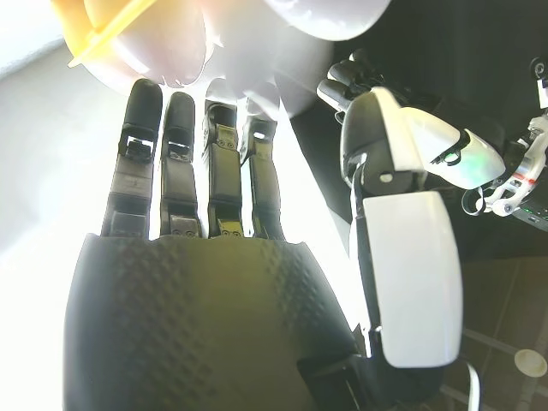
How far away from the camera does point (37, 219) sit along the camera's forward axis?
0.275 metres

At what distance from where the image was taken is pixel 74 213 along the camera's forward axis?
0.293 m

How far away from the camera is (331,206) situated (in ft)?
1.767

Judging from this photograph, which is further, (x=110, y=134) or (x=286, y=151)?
(x=286, y=151)

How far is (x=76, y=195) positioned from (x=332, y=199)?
0.408m

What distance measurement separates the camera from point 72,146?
28.0cm

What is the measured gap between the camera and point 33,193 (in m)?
0.268

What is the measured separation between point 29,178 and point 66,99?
88 millimetres

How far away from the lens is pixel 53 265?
0.294 m

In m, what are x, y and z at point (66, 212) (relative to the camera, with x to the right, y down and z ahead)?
(-0.230, -0.001, 0.288)

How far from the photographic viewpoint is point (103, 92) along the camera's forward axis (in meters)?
0.286

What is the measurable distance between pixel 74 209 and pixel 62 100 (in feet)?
0.373

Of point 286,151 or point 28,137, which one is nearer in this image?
point 28,137

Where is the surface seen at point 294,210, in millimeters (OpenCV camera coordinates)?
(33, -6, 485)

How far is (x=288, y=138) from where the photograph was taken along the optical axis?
433 millimetres

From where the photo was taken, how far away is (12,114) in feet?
0.799

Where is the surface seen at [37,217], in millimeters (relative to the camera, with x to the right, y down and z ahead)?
(-251, 5, 274)

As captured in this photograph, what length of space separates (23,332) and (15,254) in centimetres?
9.9

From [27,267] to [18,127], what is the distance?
0.482 ft

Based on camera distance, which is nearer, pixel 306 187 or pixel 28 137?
pixel 28 137
